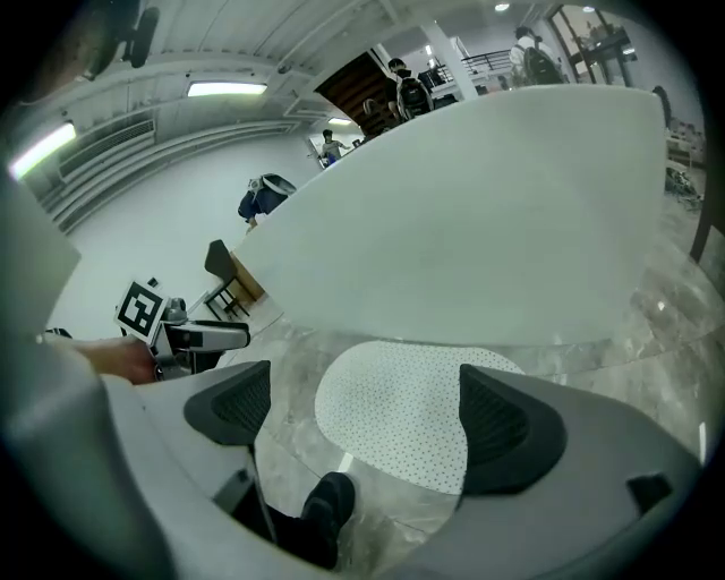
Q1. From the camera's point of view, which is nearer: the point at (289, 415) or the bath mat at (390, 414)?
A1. bath mat at (390, 414)

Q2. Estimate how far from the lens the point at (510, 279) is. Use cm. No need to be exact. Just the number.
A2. 27

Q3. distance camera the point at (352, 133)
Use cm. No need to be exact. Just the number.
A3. 412

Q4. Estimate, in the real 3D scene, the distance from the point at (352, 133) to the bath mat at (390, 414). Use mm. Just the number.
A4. 6179

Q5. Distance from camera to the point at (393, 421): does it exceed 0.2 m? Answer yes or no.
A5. Yes.

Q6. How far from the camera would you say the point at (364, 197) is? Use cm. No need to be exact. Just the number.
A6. 30

